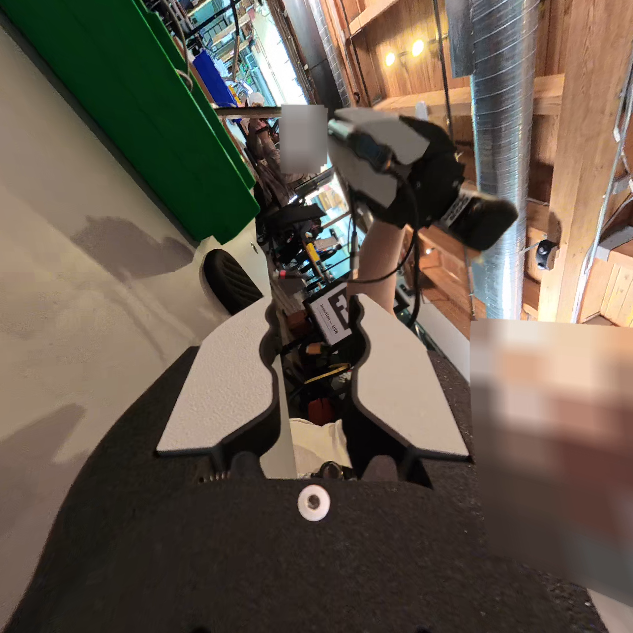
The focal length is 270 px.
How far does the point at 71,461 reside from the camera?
0.389 ft

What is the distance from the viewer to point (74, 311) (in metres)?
0.155

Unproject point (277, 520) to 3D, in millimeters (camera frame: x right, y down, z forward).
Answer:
(-7, 36, 47)

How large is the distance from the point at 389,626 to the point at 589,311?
4483 millimetres

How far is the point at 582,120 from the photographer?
1843 mm

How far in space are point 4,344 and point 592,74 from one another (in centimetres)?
290.0

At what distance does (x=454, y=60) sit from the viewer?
2.156 m

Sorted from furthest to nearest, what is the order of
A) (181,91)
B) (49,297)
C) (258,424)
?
(181,91) > (49,297) > (258,424)

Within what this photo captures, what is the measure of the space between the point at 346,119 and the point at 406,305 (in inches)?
66.22

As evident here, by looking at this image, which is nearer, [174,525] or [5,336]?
[174,525]

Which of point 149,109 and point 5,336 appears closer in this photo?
point 5,336

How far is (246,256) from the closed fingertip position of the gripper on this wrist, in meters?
0.505

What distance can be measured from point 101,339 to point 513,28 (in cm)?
284.8

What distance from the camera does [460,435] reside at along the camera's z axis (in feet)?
0.215

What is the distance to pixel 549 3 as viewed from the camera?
2142 millimetres

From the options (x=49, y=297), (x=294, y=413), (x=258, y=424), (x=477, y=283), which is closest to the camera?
(x=258, y=424)

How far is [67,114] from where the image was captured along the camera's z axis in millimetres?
244

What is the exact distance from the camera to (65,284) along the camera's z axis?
15.8 centimetres

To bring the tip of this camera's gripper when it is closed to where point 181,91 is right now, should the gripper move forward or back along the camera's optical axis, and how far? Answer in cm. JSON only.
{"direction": "forward", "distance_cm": 12.8}

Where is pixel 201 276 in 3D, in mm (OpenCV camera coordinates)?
(-145, -50, 336)

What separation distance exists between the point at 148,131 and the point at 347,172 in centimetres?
22.6

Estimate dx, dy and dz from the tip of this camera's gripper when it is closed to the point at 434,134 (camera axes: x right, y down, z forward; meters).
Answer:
(0.109, -0.158, 0.099)

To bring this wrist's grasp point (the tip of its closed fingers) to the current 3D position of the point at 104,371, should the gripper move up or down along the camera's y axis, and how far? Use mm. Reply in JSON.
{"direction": "down", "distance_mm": 40}

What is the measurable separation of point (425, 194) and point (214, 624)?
31.9 cm

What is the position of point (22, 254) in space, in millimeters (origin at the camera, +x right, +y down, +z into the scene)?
(-159, -34, 144)

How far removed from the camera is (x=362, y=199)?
270mm

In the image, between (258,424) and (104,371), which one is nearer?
(258,424)
